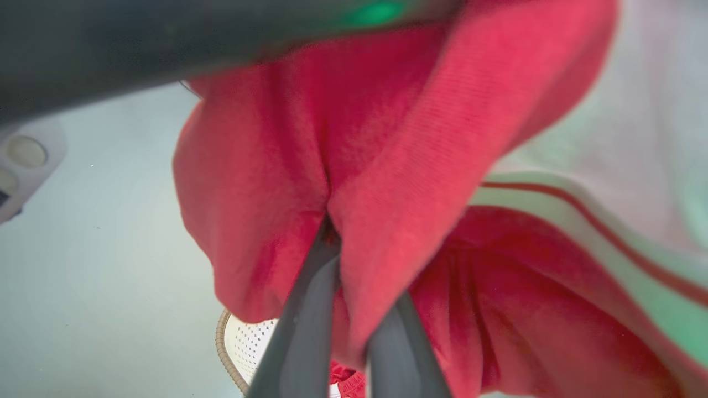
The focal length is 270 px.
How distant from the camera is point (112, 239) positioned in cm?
38.0

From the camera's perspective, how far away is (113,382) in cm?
46.6

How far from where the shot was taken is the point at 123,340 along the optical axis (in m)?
0.494
